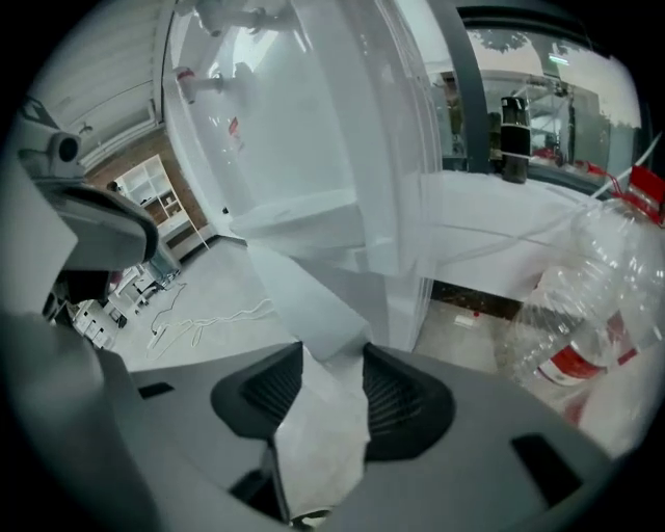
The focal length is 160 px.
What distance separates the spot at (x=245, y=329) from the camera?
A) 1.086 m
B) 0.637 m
B) 0.637 m
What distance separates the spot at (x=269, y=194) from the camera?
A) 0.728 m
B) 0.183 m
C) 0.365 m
B) 0.183 m
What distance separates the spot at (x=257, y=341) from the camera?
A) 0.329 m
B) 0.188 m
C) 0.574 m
C) 0.574 m
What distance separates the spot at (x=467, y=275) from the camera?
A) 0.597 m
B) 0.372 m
B) 0.372 m
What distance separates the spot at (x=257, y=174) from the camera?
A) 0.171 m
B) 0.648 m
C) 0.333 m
A) 0.171 m
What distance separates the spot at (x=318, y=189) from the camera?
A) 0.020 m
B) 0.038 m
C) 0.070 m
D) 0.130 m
D) 0.130 m
